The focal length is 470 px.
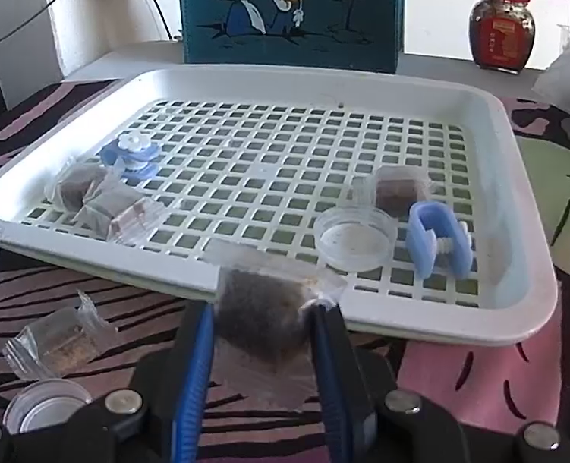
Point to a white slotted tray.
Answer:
(520, 318)

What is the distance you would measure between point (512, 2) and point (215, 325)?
503 millimetres

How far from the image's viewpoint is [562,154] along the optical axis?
0.318 meters

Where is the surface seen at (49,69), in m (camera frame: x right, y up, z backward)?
(-0.314, 0.212, -0.538)

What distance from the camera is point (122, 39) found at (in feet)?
2.146

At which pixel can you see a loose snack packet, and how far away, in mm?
(61,341), 182 mm

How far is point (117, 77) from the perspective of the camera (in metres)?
0.499

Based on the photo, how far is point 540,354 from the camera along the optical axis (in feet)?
0.596

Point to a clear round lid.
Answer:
[353,238]

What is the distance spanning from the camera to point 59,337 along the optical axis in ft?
0.601

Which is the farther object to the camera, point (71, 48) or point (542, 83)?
point (71, 48)

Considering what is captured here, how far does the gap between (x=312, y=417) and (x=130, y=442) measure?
0.110 m

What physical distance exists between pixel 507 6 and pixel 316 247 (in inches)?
16.03

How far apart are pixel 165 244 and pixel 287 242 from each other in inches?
2.48

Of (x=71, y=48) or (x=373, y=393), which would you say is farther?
(x=71, y=48)

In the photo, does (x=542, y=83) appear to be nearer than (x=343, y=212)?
No

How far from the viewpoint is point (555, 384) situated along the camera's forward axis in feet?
0.551

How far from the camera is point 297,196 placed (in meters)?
0.268

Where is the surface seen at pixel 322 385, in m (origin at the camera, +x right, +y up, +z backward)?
(0.008, -0.034, -0.100)

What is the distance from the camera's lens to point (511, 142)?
0.875 ft

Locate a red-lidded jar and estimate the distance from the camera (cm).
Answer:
(501,26), 44.9 cm
